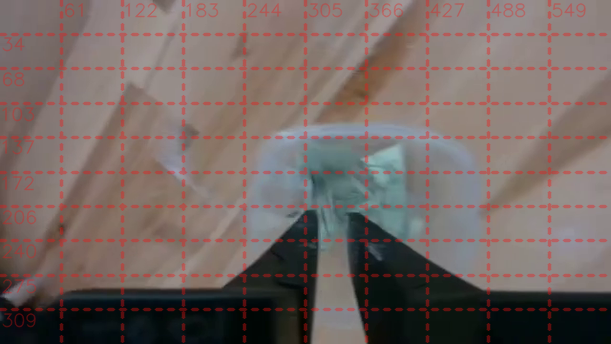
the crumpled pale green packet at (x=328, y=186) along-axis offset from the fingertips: 5.6 centimeters.
